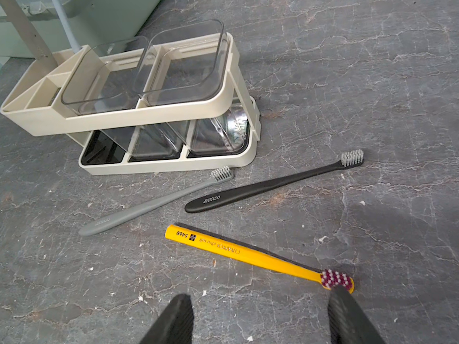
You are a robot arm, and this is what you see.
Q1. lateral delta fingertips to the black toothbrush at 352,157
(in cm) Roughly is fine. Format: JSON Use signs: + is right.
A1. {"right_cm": 9}

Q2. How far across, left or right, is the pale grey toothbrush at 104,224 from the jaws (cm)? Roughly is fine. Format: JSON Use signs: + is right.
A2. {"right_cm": -17}

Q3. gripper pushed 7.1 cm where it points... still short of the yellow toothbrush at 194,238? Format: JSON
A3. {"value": true}

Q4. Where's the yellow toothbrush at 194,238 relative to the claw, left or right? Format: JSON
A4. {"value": "left"}

